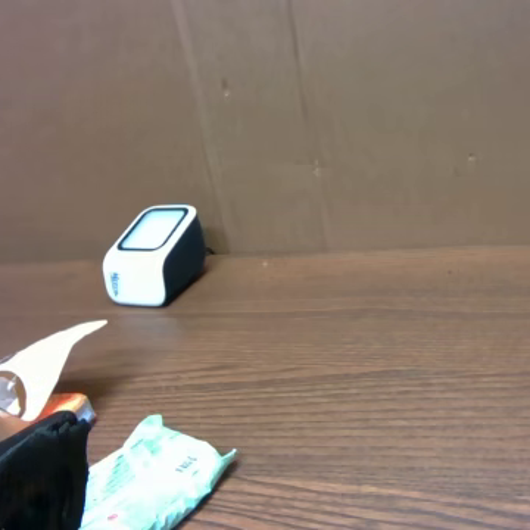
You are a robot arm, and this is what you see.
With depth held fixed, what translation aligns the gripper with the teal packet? 12.0 cm to the left, 18.4 cm down
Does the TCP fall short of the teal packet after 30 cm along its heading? no
